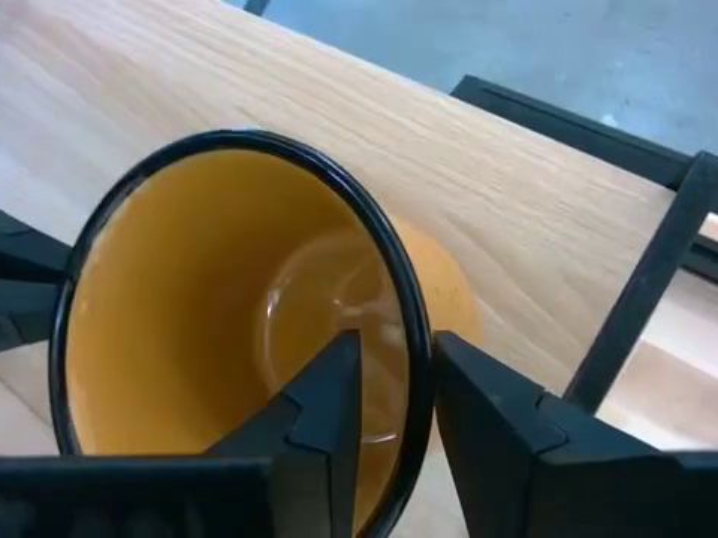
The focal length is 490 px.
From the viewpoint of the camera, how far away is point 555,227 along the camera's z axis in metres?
0.195

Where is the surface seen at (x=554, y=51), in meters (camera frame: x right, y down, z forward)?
(0.486, -0.541, 1.204)

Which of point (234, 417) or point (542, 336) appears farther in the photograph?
point (542, 336)

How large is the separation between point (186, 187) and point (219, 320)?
0.049 metres

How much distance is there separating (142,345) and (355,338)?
0.083m

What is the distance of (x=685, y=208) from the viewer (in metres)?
0.153

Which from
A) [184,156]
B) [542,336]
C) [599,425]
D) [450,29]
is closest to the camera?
[599,425]

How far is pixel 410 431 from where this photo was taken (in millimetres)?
98

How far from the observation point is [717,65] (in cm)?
110.6

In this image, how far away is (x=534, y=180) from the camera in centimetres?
20.1

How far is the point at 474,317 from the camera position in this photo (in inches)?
7.59

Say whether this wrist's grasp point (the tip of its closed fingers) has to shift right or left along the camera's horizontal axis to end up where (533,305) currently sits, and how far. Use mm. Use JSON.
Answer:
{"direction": "right", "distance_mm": 57}

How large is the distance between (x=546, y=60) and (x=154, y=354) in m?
1.300

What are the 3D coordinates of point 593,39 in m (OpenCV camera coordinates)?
(0.576, -0.564, 1.187)

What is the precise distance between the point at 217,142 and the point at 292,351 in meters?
0.076

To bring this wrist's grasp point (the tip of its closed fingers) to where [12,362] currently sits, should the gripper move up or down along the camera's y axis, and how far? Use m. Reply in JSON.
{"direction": "down", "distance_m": 0.065}

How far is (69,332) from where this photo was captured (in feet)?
0.439

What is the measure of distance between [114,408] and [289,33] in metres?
0.195

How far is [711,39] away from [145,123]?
1350mm

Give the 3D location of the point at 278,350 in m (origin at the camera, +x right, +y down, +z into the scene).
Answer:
(-0.027, 0.028, 0.169)

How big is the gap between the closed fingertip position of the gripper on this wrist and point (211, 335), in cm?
8.2

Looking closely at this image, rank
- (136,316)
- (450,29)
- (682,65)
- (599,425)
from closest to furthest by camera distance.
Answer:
1. (599,425)
2. (136,316)
3. (682,65)
4. (450,29)

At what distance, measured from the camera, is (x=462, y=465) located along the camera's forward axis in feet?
0.283

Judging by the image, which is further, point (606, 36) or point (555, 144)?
point (606, 36)

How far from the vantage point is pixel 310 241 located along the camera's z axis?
6.40 inches

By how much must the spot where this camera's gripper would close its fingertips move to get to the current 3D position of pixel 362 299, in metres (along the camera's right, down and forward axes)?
(-0.010, -0.009, 0.049)
